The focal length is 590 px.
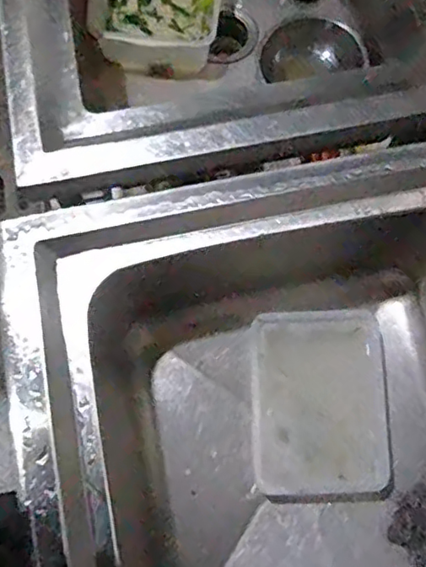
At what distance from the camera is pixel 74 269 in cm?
62.9

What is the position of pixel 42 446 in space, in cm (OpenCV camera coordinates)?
(-16.5, 15.7, 57.7)

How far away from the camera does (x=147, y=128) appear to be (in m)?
0.61

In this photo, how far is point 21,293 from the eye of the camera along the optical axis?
0.61 metres

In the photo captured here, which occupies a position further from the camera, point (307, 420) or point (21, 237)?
point (307, 420)

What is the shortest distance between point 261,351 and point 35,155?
391 mm

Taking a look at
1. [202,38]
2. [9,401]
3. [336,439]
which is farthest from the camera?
[202,38]

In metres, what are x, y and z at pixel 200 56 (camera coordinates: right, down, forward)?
(-0.019, -0.343, 0.866)

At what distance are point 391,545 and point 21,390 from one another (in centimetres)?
51.4

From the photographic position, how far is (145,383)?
0.83 m

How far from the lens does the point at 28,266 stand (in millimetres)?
617

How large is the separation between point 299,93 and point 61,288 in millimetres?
328

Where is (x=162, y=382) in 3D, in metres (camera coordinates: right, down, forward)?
(-0.071, 0.138, 0.829)

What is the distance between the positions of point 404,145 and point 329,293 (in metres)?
0.23

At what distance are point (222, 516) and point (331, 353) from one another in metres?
0.26

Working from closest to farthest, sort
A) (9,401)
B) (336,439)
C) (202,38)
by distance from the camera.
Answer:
(9,401) → (336,439) → (202,38)

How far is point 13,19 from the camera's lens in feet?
2.06

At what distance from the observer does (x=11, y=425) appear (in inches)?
22.58

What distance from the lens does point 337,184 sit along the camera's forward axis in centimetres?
64.0

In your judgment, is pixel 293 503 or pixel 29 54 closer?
pixel 29 54

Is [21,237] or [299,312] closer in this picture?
[21,237]

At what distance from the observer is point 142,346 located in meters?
0.81

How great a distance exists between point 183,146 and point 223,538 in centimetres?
51.6
